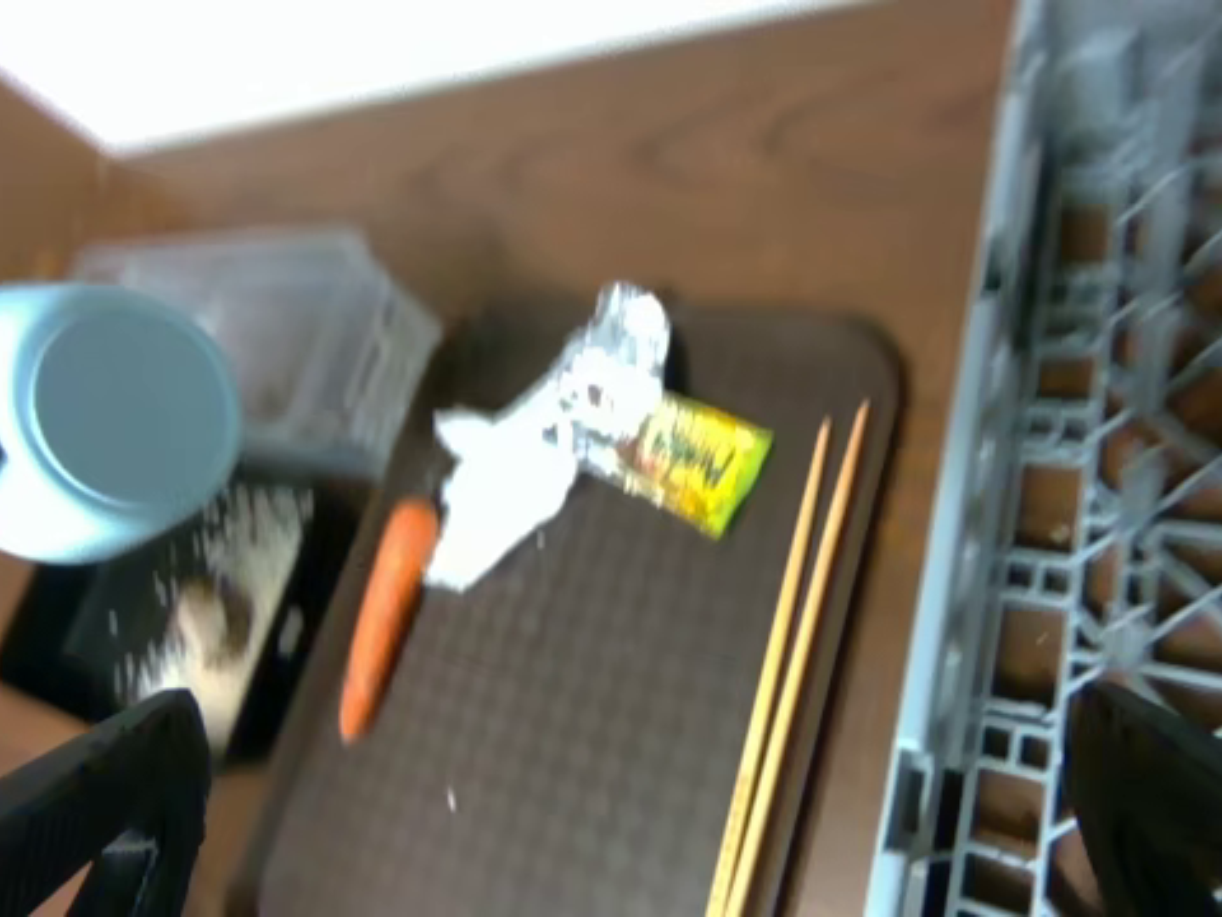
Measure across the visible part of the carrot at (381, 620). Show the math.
True size: about 13.9 cm
Endpoints: (343, 736), (422, 499)
Size in pixels = sqrt((422 - 343)^2 + (736 - 499)^2) = 250 px
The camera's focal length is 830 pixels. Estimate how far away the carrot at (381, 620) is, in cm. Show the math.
Depth = focal length * true size / size in pixels = 830 * 13.9 / 250 = 46.1 cm
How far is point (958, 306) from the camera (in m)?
0.408
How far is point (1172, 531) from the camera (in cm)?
31.3
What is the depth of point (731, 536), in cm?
41.2
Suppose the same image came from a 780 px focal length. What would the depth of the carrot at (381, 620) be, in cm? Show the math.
Depth = focal length * true size / size in pixels = 780 * 13.9 / 250 = 43.4 cm
